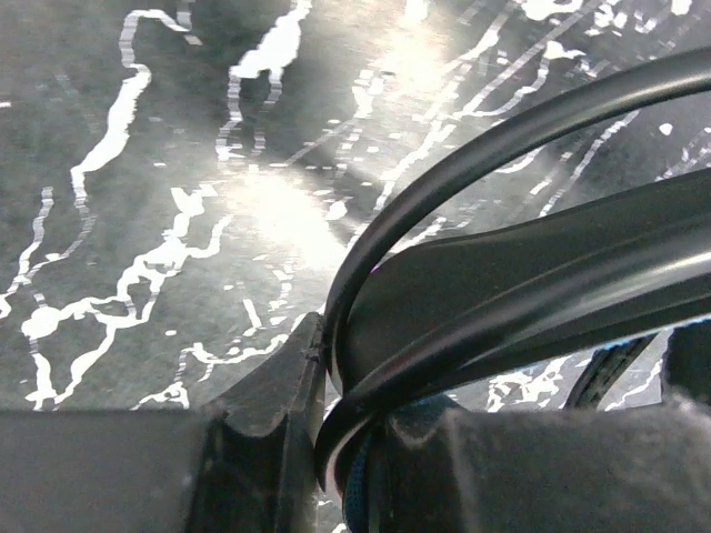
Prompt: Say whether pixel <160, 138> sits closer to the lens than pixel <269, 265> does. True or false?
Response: True.

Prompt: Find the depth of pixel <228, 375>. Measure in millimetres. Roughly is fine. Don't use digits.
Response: Two hundred fifty-one millimetres.

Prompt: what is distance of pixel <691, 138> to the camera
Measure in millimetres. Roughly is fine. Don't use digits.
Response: Two hundred thirteen millimetres.

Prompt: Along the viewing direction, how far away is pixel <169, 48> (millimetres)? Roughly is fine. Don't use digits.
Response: One hundred sixty-nine millimetres.

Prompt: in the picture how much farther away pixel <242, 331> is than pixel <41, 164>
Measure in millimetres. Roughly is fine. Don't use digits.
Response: Fifty-three millimetres.

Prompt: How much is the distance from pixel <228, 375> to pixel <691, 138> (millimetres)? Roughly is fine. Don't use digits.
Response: Two hundred forty-seven millimetres.

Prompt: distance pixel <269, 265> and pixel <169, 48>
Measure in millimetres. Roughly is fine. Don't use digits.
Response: Ninety-six millimetres.

